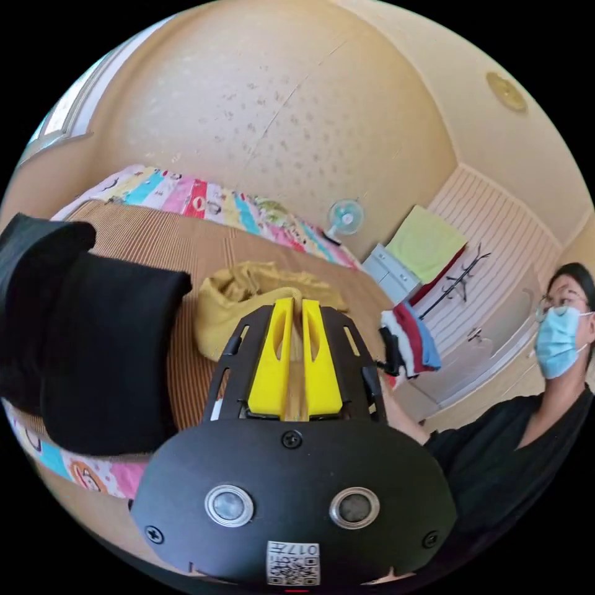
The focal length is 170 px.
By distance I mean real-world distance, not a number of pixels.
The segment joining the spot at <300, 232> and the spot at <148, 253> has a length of 1.09 metres.
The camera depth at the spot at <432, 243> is 1.73 metres.
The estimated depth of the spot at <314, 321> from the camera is 0.10 metres.
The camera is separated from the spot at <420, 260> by 1.85 metres.
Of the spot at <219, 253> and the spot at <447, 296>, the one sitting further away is the spot at <447, 296>.
